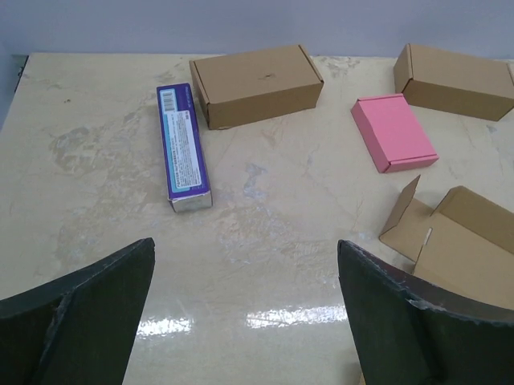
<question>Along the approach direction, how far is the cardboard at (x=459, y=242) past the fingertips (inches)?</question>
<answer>Around 5.8 in.</answer>
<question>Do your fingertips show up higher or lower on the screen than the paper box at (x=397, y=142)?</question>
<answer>Lower.</answer>
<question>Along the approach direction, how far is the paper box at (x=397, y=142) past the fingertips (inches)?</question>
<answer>Around 11.1 in.</answer>
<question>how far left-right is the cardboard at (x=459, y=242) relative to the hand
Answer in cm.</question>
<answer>Right: 27.6 cm.</answer>
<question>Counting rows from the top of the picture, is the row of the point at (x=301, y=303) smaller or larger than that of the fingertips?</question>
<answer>Larger.</answer>
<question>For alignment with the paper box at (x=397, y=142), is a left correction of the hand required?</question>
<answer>No.</answer>
